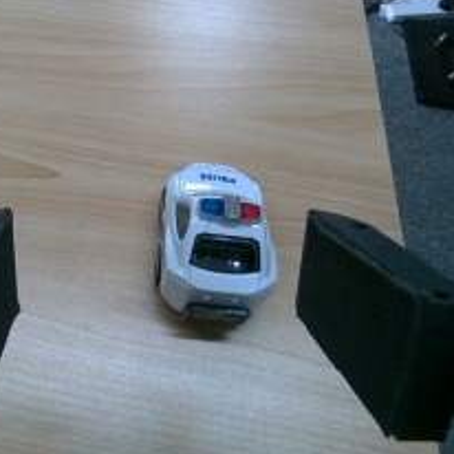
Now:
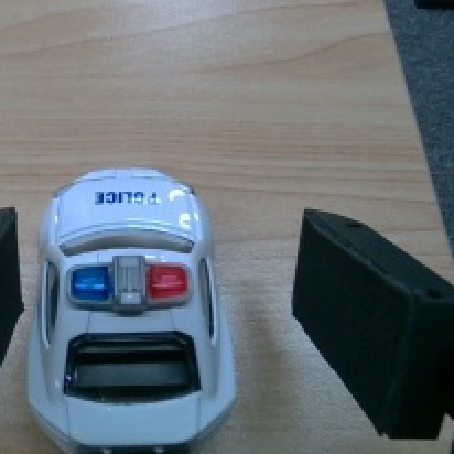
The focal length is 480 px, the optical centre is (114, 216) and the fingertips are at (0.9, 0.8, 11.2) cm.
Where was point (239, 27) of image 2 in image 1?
[283, 94]
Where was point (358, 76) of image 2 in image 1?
[357, 134]
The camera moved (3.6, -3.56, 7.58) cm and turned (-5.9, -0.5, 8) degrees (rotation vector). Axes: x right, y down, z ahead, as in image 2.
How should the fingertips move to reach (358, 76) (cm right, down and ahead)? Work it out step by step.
Same point in image 1: (357, 134)
Lens distortion: small
Without the rotation = (357, 134) rotated by (5.9, 0.5, -8) degrees = (351, 47)
Shift in y = 47 - 76 = -29 px
Pixels from centre = 47 - 216 = -169 px
Depth = (focal length * move down - pixels from centre * move ahead) / shift = (480 * (-3.56) - (-169) * 7.58) / (-29) = (-1708.8 - (-1281.02)) / (-29) = -427.78 / (-29) = 14.8 cm
Right of the camera = (x - centre x) * depth / focal length = (358 - 114) * 14.8 / 480 = 7.5 cm
Down from the camera = (y - centre y) * depth / focal length = (76 - 216) * 14.8 / 480 = -4.3 cm
Offset = (right, down, depth) - fingertips = (7.5, -4.3, 14.8) - (0.9, 0.8, 11.2) = (6.6, -5.1, 3.6) cm
Would the fingertips close on that exact spot? no
